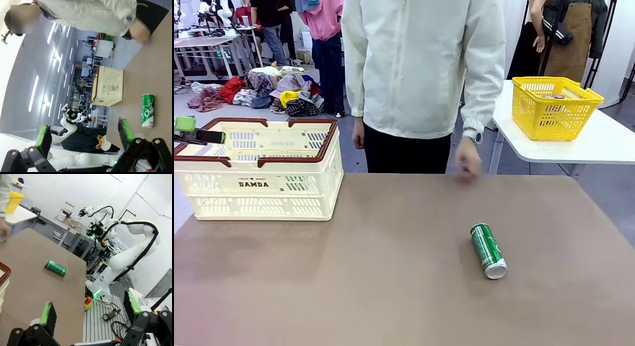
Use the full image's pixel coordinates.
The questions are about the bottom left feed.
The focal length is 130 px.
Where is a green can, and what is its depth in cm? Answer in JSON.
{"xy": [55, 267], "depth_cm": 74.5}
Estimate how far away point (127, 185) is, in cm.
293.4
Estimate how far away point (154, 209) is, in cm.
312.5
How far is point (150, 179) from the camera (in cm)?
270.8
